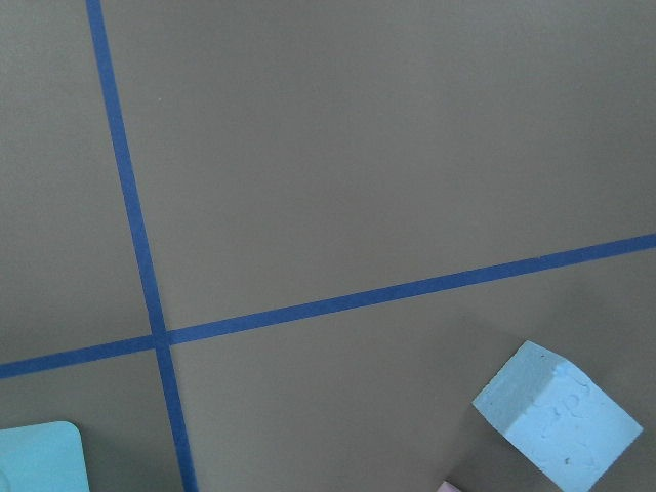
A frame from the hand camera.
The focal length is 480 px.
1. Can you tell how far point (171, 233) is from the camera? (Unit: cm) Reply in plain English.
It's roughly 33.1 cm from the lens.
2. Can you tell how far point (144, 118) is from the camera? (Unit: cm) Reply in plain English.
It's roughly 32.9 cm from the lens.
3. Can you tell how far point (574, 433) is from the camera? (Unit: cm) Reply in plain English.
It's roughly 28.0 cm from the lens.
4. Can you tell how far point (148, 132) is from the camera? (Unit: cm) Reply in plain English.
It's roughly 33.0 cm from the lens.
